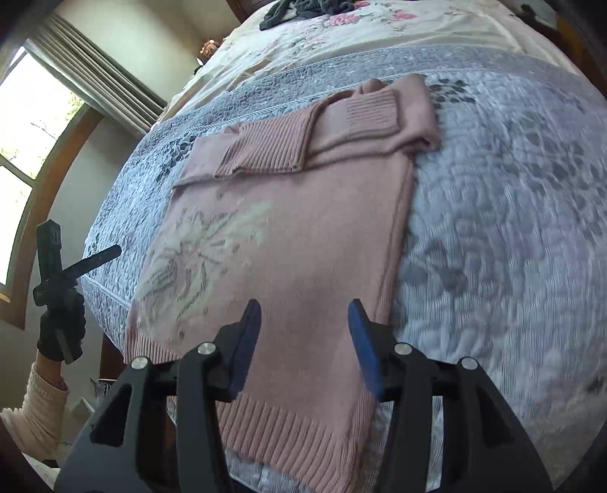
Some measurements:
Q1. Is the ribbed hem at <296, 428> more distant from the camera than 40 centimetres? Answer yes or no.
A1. no

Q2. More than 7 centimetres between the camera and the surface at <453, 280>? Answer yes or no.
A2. yes

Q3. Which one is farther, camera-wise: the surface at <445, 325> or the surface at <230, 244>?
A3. the surface at <230, 244>

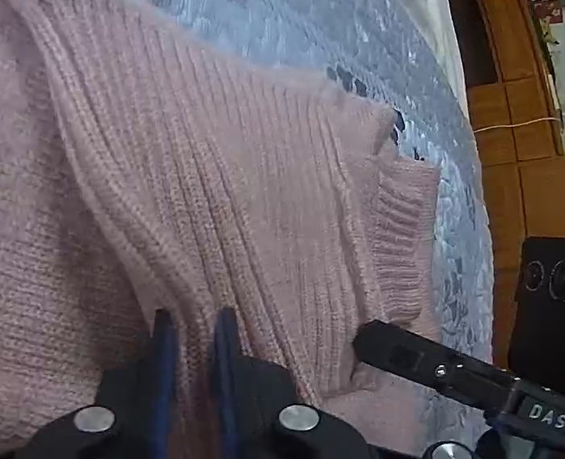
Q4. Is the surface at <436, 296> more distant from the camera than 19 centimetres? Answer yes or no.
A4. yes

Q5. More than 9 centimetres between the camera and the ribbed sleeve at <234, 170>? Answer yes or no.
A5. yes

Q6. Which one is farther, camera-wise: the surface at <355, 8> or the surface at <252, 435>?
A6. the surface at <355, 8>

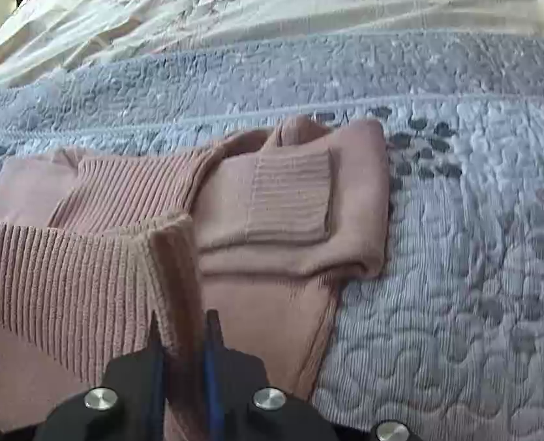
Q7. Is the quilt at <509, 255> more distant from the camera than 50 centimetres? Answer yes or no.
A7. no

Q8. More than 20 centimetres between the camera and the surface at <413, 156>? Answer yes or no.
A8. yes

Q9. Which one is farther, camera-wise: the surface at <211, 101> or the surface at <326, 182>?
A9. the surface at <211, 101>

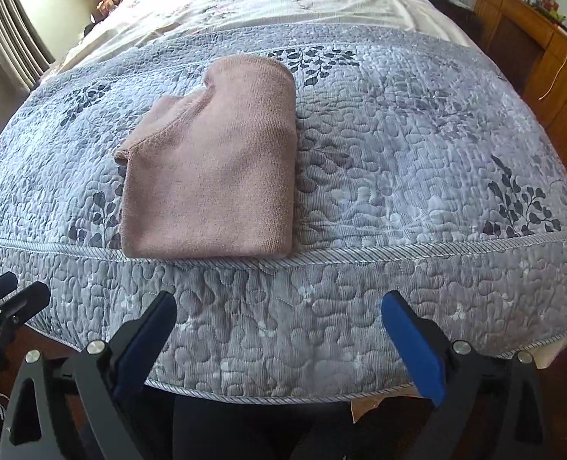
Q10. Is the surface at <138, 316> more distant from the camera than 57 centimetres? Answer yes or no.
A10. no

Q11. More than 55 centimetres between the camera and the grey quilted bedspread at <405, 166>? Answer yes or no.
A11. no

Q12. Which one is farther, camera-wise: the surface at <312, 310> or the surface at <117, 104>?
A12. the surface at <117, 104>

